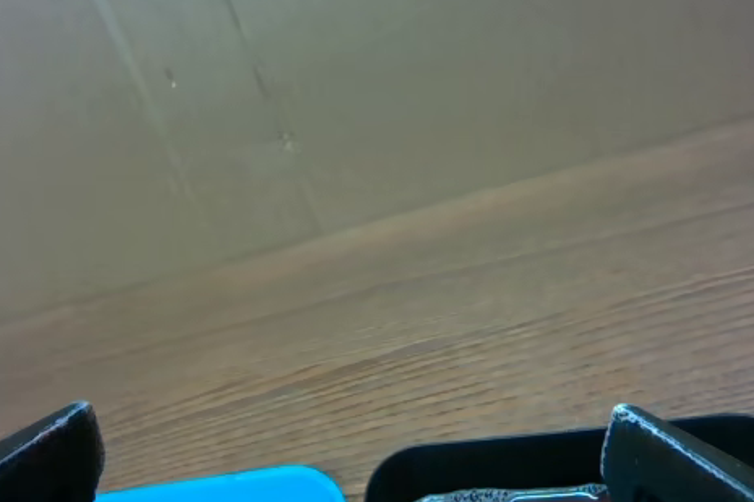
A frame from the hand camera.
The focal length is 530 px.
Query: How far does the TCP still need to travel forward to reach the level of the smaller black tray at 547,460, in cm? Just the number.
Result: 11.4
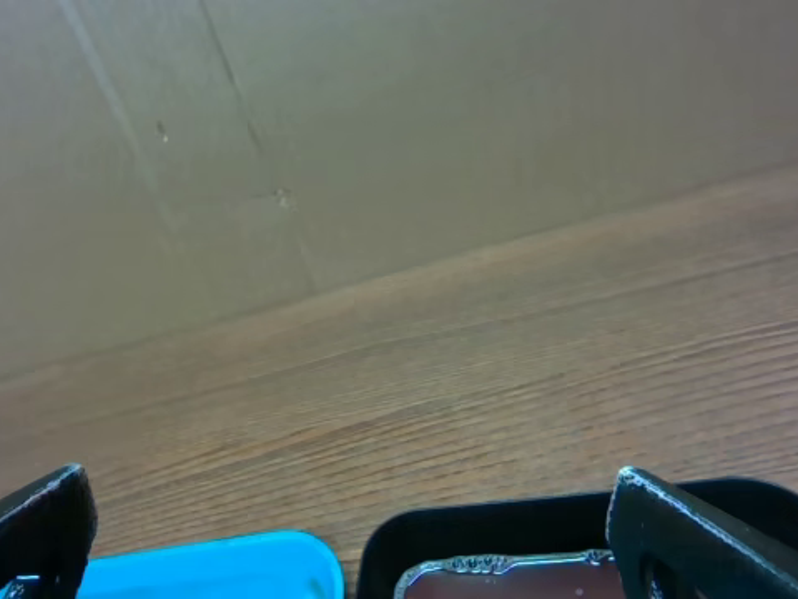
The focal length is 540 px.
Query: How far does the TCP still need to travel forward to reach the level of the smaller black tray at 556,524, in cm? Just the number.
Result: 11.4
